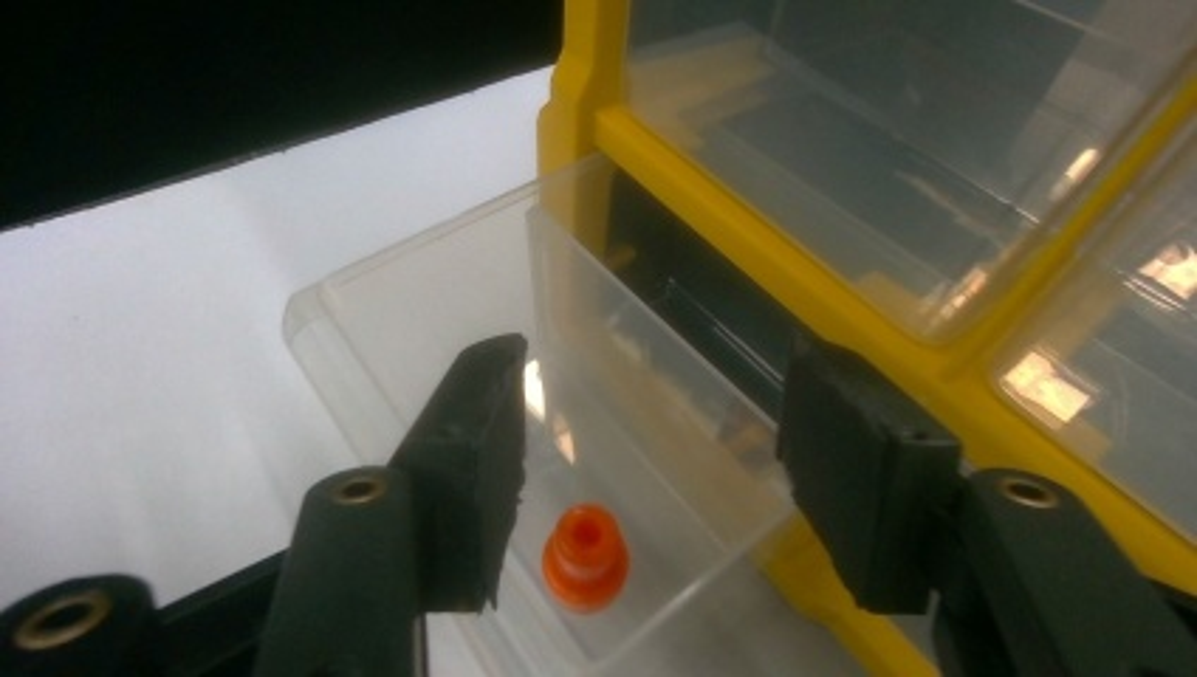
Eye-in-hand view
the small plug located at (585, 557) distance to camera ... 17 centimeters
